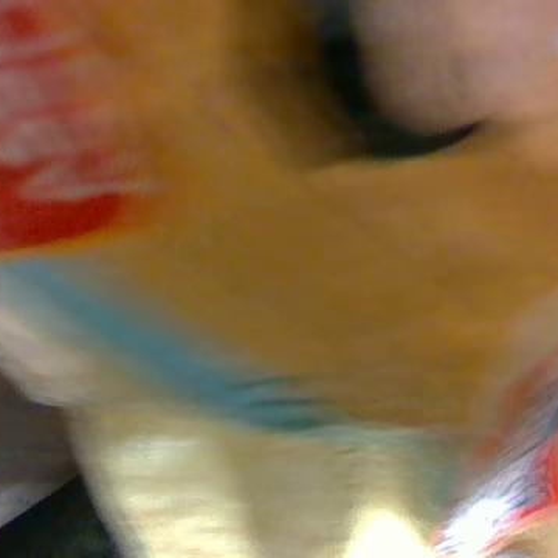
the snack bag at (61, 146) z distance from camera ... 6.7 cm.
the snack bag sideways distance from gripper ... 3.7 cm to the left.
